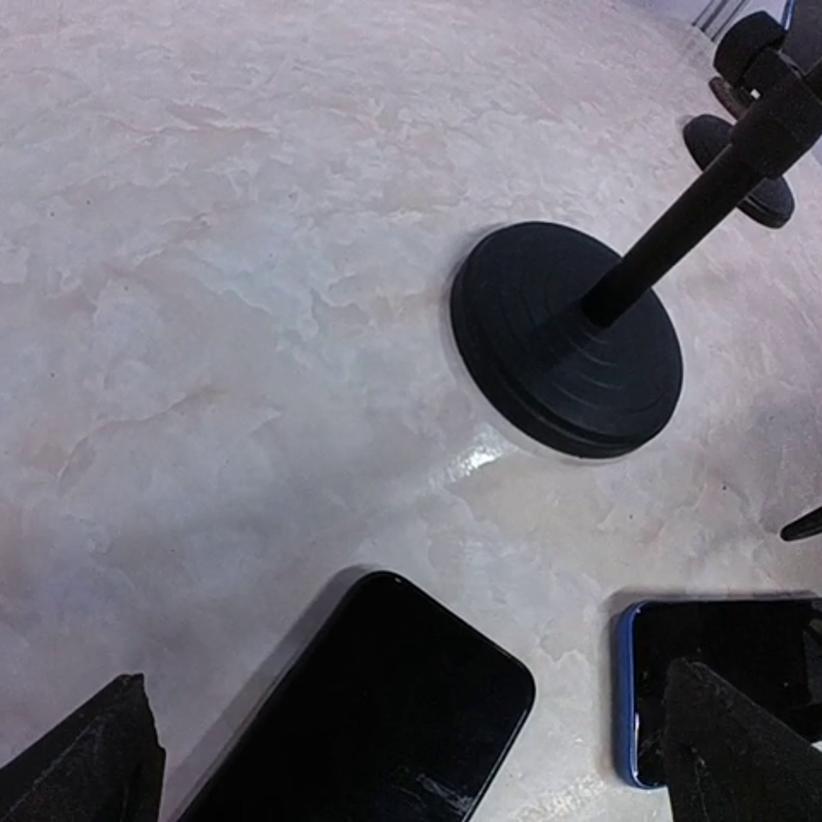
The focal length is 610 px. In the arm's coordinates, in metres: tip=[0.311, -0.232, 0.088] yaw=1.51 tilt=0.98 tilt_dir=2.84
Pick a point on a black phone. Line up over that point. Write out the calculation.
Black phone: at (367, 702)
Where the gripper would land: (320, 708)
Error right in the picture ≈ 0.014 m
Error up in the picture ≈ 0.002 m
Picture right, in the arm's axes = (cos(yaw), sin(yaw)) = (cos(1.51), sin(1.51)) = (0.061, 0.998)
Picture up, in the arm's axes = (-sin(yaw), cos(yaw)) = (-0.998, 0.061)
Move = error right × picture right + error up × picture up = 0.014 × (0.061, 0.998) + 0.002 × (-0.998, 0.061) = (-0.001, 0.014) m
New position = tip + move = (0.311, -0.232) + (-0.001, 0.014) = (0.310, -0.218) m
Distance to move = √((-0.001)² + 0.014²) = 0.014 m
Lined up before the move (within 0.02 m)? 0.014 < 0.02, so yes
